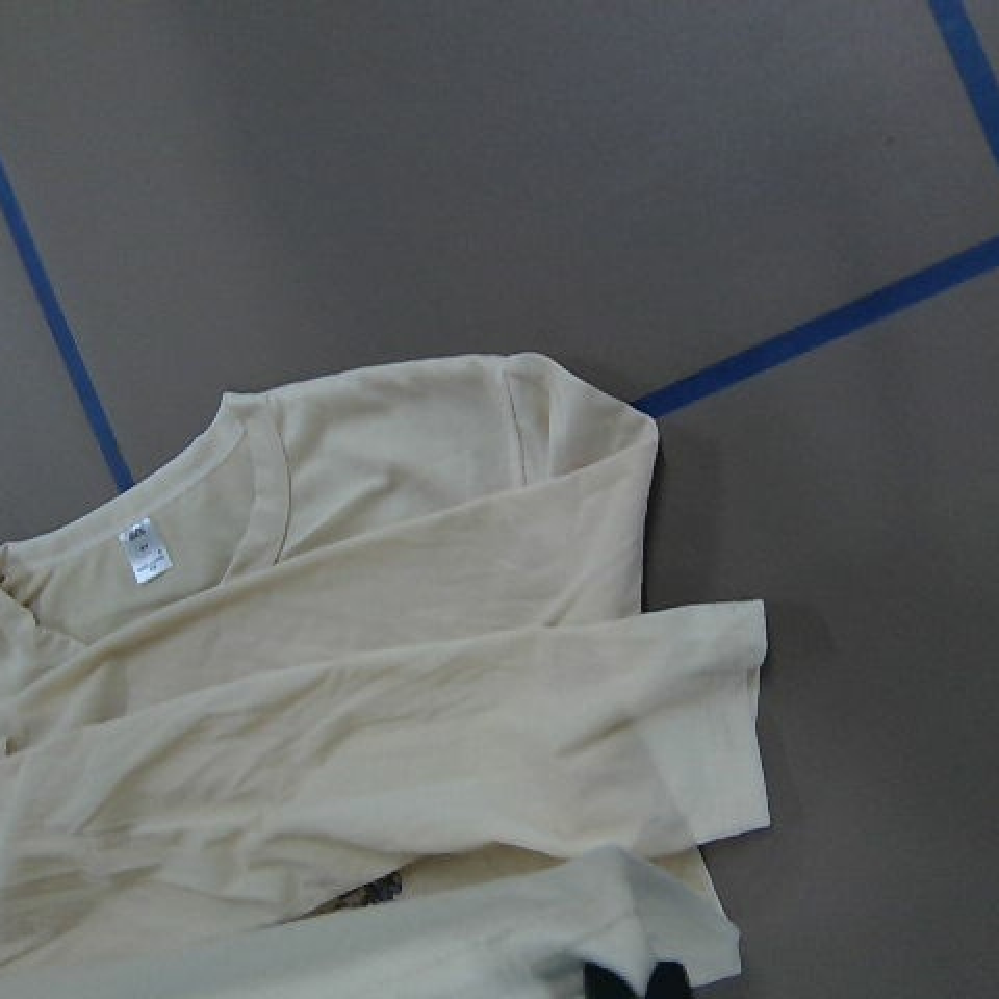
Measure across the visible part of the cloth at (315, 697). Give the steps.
Physical size ≈ 22.6 cm
Opposite edges: (269, 392), (345, 890)
Size in pixels = √((345 − 269)² + (890 − 392)²) = 504 px
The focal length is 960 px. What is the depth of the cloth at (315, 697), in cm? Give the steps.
Distance from the camera = focal length × physical size / size in pixels = 960 × 22.6 / 504 = 43.0 cm
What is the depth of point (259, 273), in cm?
42.2
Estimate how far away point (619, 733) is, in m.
0.391
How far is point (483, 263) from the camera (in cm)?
39.2
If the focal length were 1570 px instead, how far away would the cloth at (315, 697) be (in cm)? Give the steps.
Distance from the camera = focal length × physical size / size in pixels = 1570 × 22.6 / 504 = 70.4 cm
